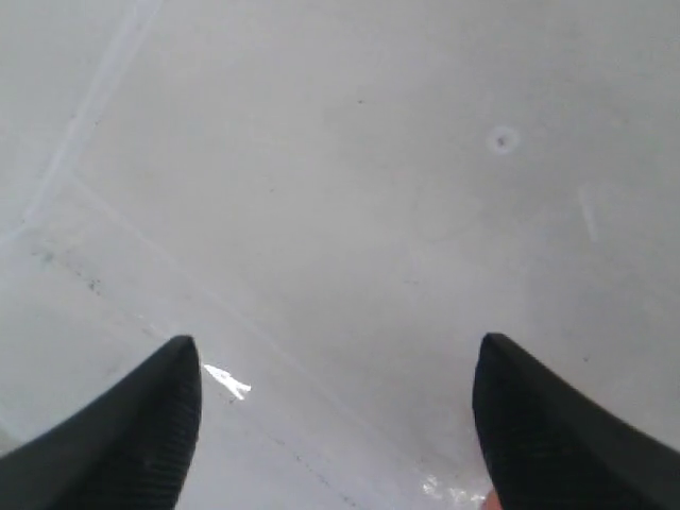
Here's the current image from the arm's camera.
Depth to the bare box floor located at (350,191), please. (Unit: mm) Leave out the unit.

168

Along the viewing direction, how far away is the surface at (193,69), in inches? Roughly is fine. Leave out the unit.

7

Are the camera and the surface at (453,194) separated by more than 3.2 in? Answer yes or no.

yes

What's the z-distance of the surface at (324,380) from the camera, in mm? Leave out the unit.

203

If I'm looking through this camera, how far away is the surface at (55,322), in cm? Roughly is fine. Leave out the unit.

24

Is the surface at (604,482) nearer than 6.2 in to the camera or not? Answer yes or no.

yes

